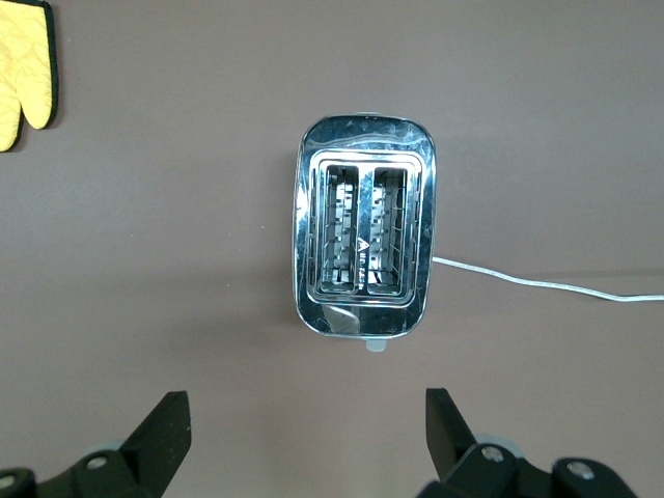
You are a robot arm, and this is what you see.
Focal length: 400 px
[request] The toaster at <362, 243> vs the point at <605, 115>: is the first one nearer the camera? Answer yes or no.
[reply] Yes
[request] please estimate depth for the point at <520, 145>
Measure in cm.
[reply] 59.7 cm
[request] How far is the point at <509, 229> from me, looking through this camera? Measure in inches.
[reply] 24.0 in
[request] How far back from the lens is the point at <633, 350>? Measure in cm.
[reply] 62.5 cm
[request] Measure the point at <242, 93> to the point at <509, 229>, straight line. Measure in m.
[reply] 0.455 m
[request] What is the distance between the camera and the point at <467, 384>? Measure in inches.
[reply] 25.2 in
